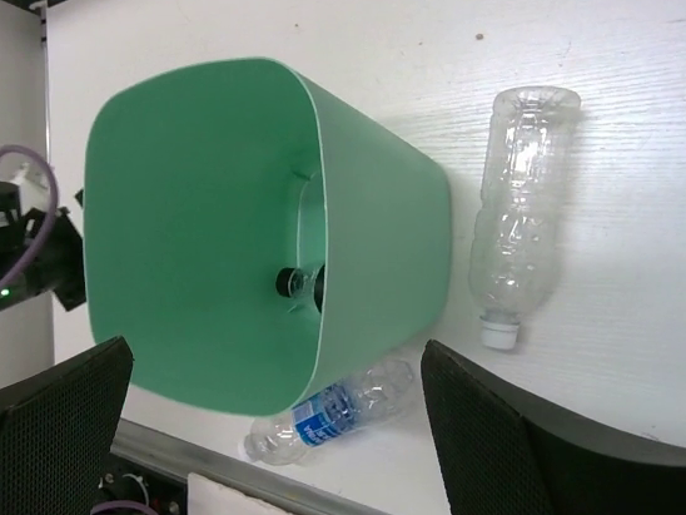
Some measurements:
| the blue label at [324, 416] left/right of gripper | right |
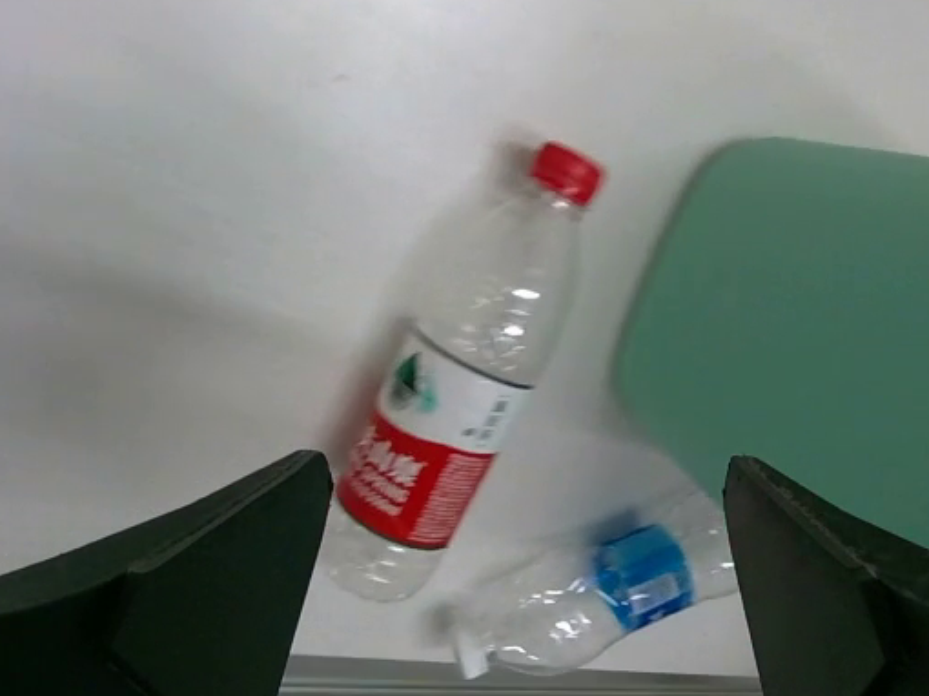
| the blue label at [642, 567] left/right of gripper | right |
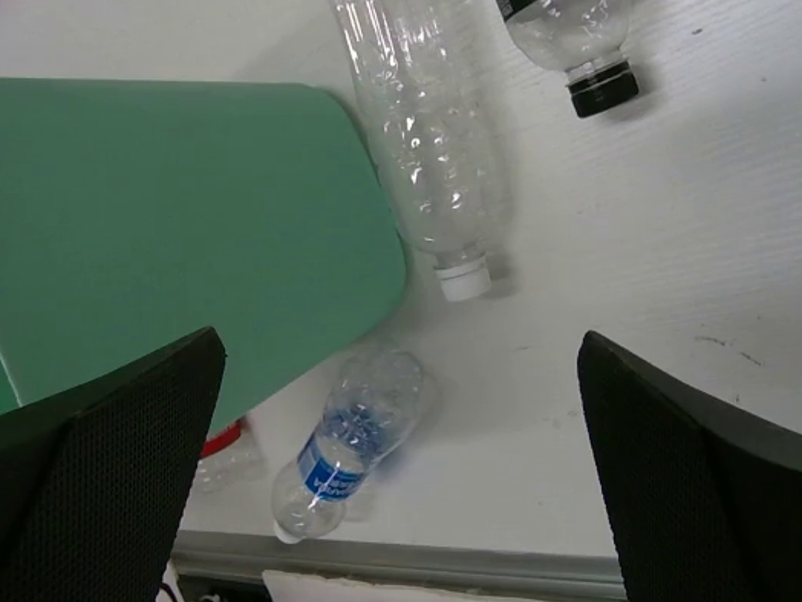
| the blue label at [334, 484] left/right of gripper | left |
